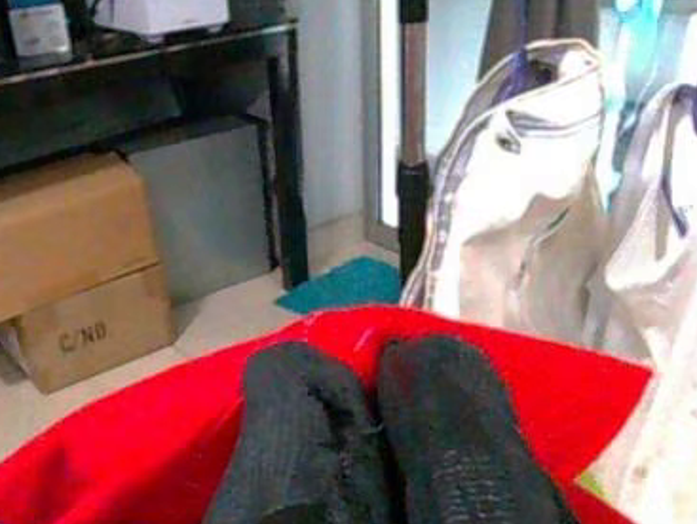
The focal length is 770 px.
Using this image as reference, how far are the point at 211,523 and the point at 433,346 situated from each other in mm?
35

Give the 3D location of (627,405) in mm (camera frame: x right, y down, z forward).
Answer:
(43, 22, 119)

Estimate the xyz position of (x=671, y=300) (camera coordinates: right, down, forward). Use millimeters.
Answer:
(188, 23, 454)

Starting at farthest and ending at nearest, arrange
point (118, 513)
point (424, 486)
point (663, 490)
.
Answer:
point (663, 490), point (118, 513), point (424, 486)

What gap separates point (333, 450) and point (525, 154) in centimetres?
41.3

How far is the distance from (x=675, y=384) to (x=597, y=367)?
35.3cm

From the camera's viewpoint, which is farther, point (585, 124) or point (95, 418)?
point (585, 124)

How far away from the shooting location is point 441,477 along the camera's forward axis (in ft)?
0.215

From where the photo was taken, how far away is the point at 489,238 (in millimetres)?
453

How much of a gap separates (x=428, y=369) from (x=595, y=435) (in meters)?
0.051

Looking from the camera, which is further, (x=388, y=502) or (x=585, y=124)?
(x=585, y=124)

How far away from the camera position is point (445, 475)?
0.066 m

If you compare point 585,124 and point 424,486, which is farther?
point 585,124

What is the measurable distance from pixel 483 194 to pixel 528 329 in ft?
0.341

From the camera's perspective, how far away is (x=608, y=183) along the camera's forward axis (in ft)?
1.654

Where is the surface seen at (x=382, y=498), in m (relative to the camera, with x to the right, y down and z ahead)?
(0.003, 0.022, 0.070)

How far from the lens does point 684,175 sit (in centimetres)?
48.8

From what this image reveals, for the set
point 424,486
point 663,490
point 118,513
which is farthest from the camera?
point 663,490

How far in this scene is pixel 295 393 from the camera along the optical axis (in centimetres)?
7.8

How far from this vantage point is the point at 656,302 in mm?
466

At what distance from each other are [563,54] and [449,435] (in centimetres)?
52.4

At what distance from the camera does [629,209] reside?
0.512 metres

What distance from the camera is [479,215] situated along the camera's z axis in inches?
17.69
